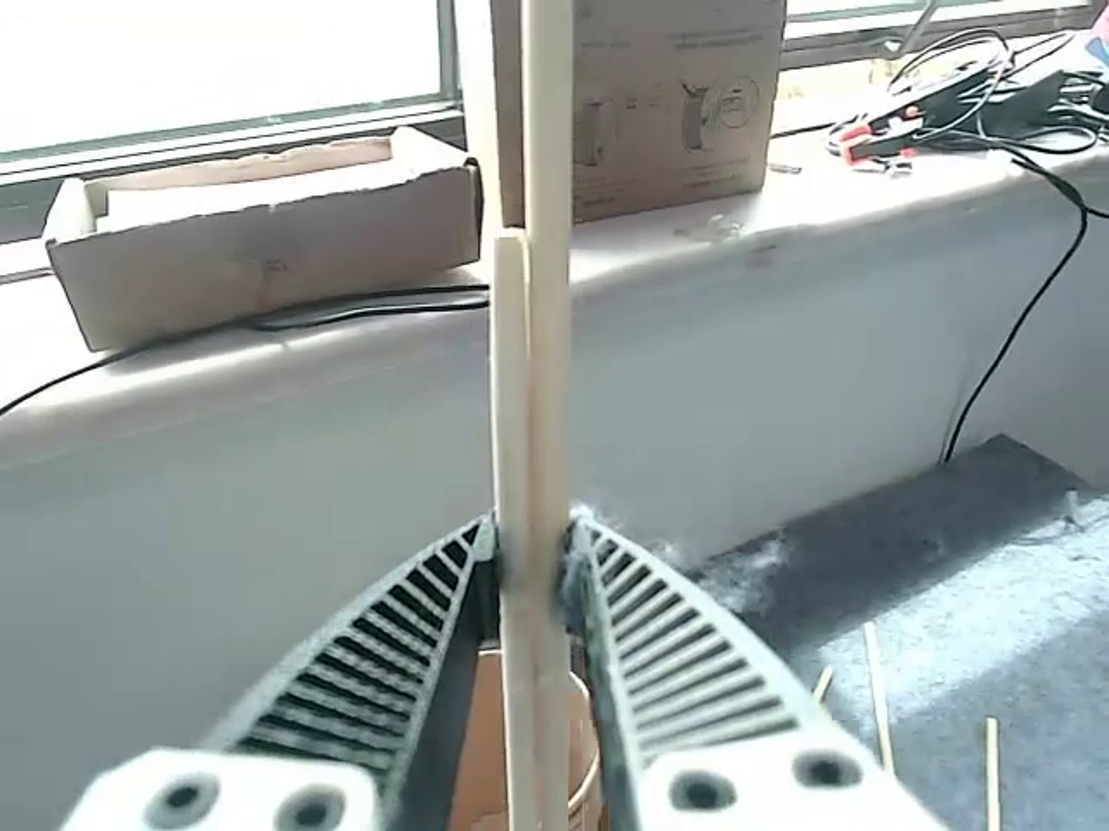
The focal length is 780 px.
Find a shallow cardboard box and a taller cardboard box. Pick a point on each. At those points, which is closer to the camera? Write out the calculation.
Shallow cardboard box: pixel (364, 215), depth ≈ 36.7 cm
Taller cardboard box: pixel (676, 77), depth ≈ 45.5 cm
Compare the depths: 36.7 < 45.5
Closer to the camera: shallow cardboard box
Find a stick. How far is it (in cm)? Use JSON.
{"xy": [869, 627], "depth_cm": 53.3}
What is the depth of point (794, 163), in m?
0.555
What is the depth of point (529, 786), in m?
0.145
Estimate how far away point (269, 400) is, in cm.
37.0
